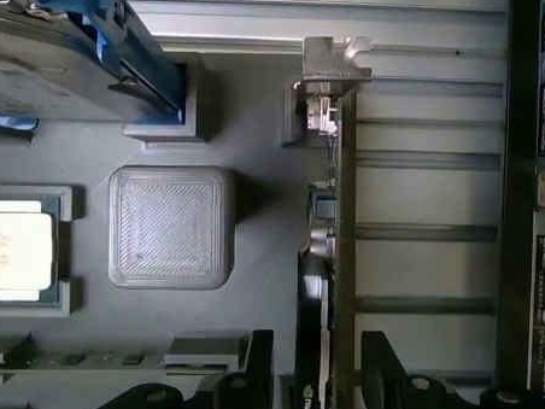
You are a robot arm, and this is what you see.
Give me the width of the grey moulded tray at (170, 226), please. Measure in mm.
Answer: To fit around the grey moulded tray at (170, 226), the fingers should spread 28mm.
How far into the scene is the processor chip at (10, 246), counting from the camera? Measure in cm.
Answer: The processor chip at (10, 246) appears at a camera distance of 22.7cm.
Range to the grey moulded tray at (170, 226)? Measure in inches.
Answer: The distance between the lens and the grey moulded tray at (170, 226) is 4.2in.
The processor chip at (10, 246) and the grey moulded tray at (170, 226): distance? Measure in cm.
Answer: The processor chip at (10, 246) and the grey moulded tray at (170, 226) are 16.1cm apart.
